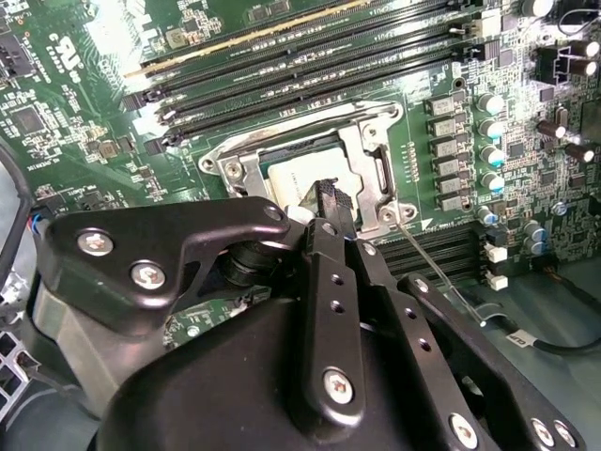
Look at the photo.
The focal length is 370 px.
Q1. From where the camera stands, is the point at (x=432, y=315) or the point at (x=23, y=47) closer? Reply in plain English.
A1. Between the point at (x=432, y=315) and the point at (x=23, y=47), the one that comes first in depth is the point at (x=432, y=315).

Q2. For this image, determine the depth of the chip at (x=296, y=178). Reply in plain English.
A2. The depth of the chip at (x=296, y=178) is 184 mm.

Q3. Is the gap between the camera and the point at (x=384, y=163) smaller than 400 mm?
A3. yes

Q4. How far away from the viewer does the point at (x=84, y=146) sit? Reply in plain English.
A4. The distance between the lens and the point at (x=84, y=146) is 182 mm.

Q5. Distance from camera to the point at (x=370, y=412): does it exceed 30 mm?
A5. yes

